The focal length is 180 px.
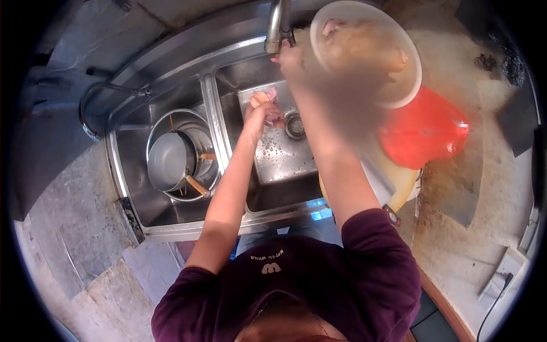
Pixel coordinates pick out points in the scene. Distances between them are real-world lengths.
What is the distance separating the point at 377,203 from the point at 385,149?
0.246 metres

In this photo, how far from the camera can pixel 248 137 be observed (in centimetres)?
39.0

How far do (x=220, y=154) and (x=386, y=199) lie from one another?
0.510 meters

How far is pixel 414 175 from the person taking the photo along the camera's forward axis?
447mm

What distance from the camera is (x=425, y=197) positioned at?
45.0cm

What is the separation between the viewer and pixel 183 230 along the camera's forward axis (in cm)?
54.1

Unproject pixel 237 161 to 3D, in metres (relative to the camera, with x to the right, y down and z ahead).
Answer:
(-0.089, -0.017, 0.377)

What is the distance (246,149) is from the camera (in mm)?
387

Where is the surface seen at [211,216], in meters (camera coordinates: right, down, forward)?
(-0.134, 0.096, 0.328)

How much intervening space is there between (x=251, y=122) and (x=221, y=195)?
0.176 metres

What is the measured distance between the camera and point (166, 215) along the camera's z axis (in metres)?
0.728

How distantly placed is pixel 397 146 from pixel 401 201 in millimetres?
207

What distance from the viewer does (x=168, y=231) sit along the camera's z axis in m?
0.542

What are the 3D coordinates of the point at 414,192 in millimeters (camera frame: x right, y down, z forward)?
(475, 78, 468)

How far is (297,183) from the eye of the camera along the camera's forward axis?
78.0 cm

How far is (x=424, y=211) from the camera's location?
0.459 meters
